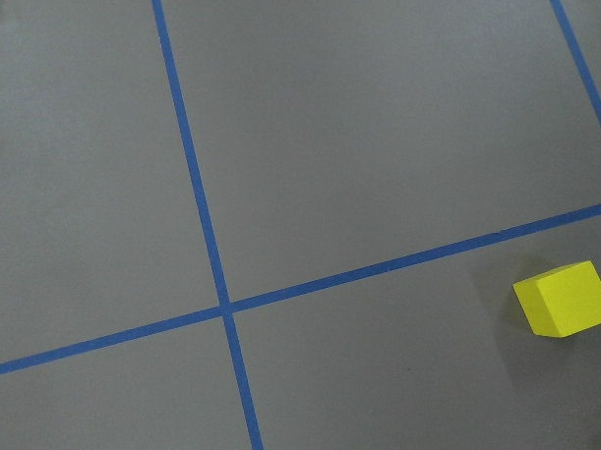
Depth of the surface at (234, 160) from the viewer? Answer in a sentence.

Seen from the camera, the surface at (234, 160) lies at a depth of 0.462 meters.

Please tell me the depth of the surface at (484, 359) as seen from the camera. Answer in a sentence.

The range from the camera to the surface at (484, 359) is 0.419 meters.

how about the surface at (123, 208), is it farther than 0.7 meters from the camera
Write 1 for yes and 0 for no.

0

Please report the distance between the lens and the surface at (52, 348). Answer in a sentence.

Looking through the camera, the surface at (52, 348) is about 0.444 meters away.

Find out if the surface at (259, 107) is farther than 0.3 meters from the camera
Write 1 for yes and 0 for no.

1

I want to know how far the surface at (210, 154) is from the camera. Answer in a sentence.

The depth of the surface at (210, 154) is 0.465 meters.

